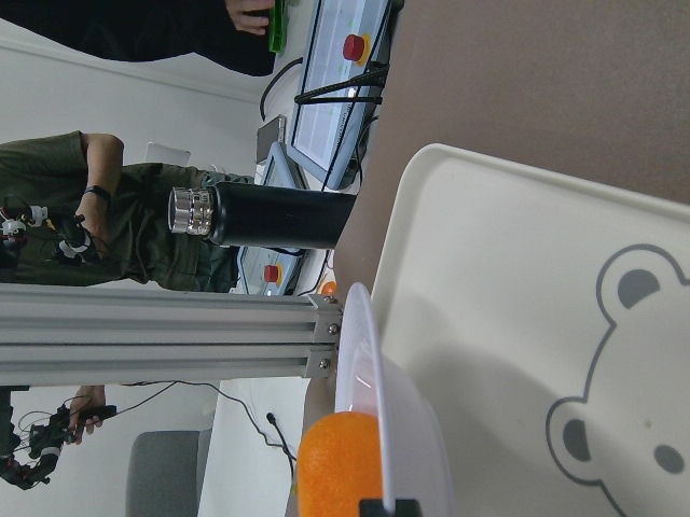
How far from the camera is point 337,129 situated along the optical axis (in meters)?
0.635

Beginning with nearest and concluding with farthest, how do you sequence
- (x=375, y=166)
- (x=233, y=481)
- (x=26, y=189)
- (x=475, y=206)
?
1. (x=475, y=206)
2. (x=375, y=166)
3. (x=233, y=481)
4. (x=26, y=189)

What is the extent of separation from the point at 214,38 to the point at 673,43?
0.943 m

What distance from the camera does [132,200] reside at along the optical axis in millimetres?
1459

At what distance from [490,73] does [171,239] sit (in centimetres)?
135.6

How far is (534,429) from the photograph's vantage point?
234mm

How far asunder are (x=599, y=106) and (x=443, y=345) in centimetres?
15.3

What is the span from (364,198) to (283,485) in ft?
1.928

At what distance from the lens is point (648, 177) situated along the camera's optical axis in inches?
7.74

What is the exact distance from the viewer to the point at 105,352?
13.62 inches

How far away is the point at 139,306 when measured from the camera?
0.348 meters

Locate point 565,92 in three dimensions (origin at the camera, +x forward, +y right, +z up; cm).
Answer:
(23.6, 10.5, 7.8)

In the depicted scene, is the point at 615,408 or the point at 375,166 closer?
the point at 615,408

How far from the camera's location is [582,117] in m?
0.226

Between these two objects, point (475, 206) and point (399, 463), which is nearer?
point (399, 463)

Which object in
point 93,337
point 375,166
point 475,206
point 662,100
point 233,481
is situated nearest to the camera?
point 662,100

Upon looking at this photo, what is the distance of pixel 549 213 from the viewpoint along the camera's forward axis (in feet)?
0.775

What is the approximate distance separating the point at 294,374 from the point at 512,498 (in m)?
0.215

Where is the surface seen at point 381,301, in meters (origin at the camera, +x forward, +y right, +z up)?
(0.356, 0.026, -0.032)

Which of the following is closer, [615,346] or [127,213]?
[615,346]

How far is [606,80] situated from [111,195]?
4.560 ft

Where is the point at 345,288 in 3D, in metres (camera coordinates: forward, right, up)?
(0.411, 0.000, -0.026)

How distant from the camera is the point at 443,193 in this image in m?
0.311
